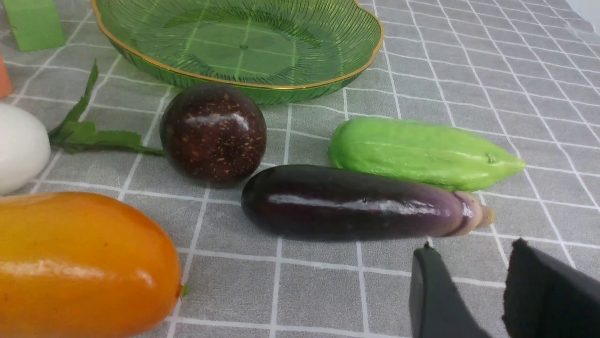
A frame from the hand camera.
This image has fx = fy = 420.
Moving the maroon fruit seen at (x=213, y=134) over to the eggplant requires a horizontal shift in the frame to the right.
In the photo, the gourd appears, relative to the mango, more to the right.
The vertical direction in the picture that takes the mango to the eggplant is up.
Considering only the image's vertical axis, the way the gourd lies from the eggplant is up.
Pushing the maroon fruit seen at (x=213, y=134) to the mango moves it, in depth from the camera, closer
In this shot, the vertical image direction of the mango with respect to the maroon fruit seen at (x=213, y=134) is down.
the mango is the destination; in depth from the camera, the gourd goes closer
